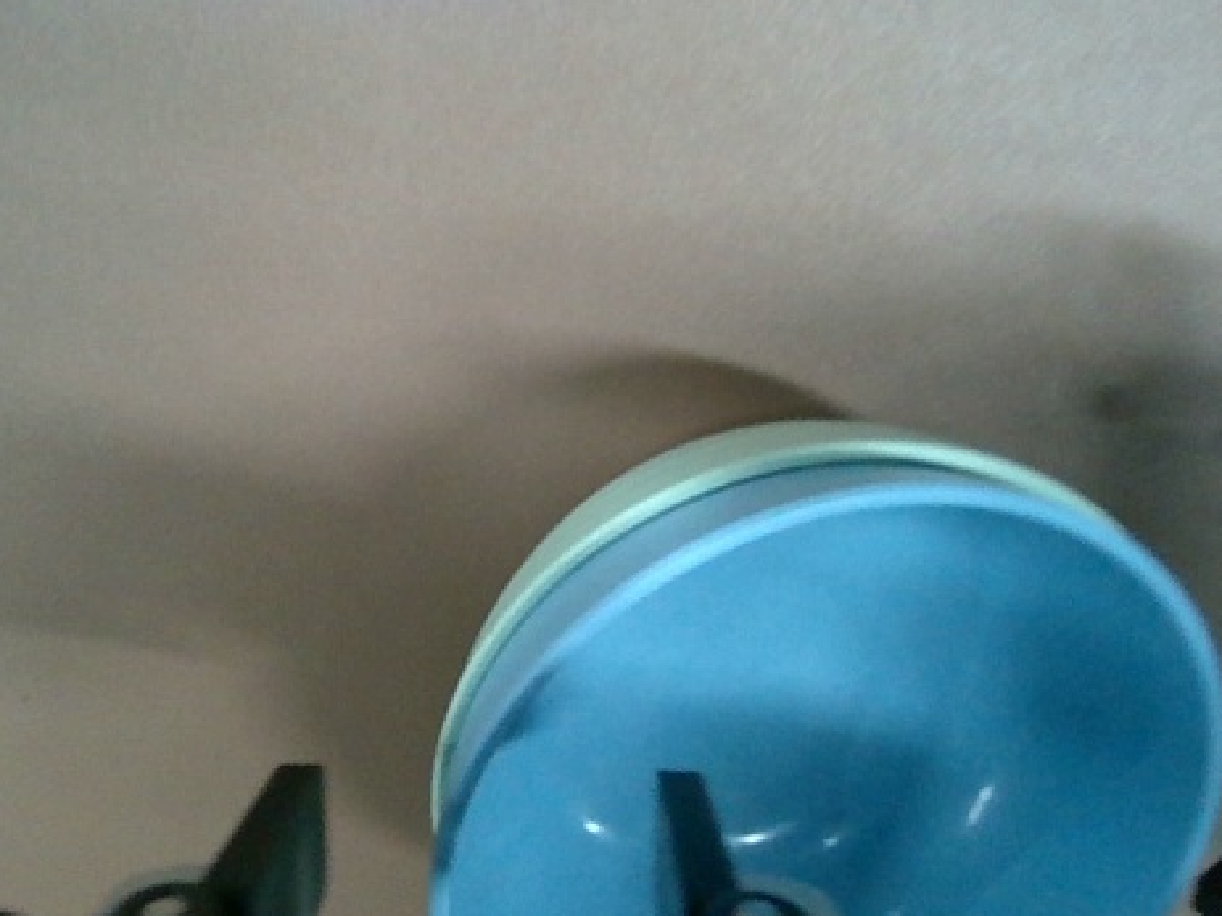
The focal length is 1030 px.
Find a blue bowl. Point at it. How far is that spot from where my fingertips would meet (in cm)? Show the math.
Where the fingertips would meet: pixel (487, 857), depth ≈ 16.4 cm
Blue bowl: pixel (946, 703), depth ≈ 20.4 cm
Ahead = object depth − fingertip depth = 20.4 − 16.4 = 4.0 cm
Right of the fingertips ≈ 8.9 cm
Down from the fingertips ≈ -1.6 cm
Straight-line distance = √(ahead² + right² + down²) = √(4.0² + 8.9² + (-1.6)²) = 9.9 cm
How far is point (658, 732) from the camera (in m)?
0.21
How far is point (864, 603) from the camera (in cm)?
20.2
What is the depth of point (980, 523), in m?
0.18
